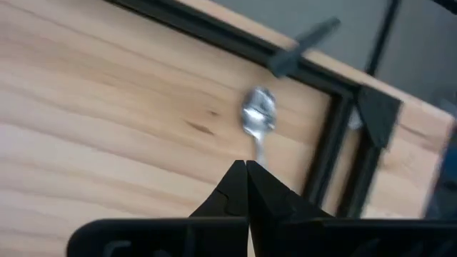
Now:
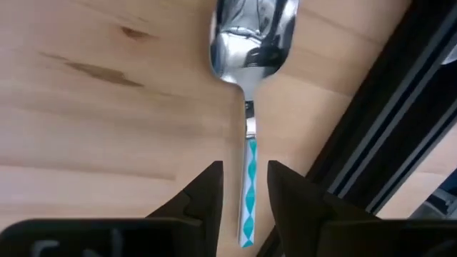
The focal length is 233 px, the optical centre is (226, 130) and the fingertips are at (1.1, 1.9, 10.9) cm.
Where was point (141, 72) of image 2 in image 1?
[214, 128]
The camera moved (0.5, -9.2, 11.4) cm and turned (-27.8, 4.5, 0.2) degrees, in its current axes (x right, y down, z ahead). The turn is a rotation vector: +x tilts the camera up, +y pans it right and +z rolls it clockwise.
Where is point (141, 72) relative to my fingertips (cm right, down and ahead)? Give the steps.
In image 1: (214, 128)
Lens distortion: small
Without the rotation = (214, 128) rotated by (27.8, -4.5, -0.2) degrees = (192, 4)
Disparity in y = 4 - 72 = -68 px
Pixels from centre = 4 - 130 = -126 px
Depth = (focal length × move down - pixels from centre × move ahead) / disparity = (233 × (-9.2) - (-126) × 11.4) / (-68) = (-2143.6 - (-1436.4)) / (-68) = -707.2 / (-68) = 10.4 cm
Right of the camera = (x - centre x) × depth / focal length = (141 - 226) × 10.4 / 233 = -3.8 cm
Down from the camera = (y - centre y) × depth / focal length = (72 - 130) × 10.4 / 233 = -2.6 cm
From the fingertips = (right, down, depth) - fingertips = (-3.8, -2.6, 10.4) - (1.1, 1.9, 10.9) = (-4.9, -4.5, -0.5) cm
Is that point where the fingertips would close? no
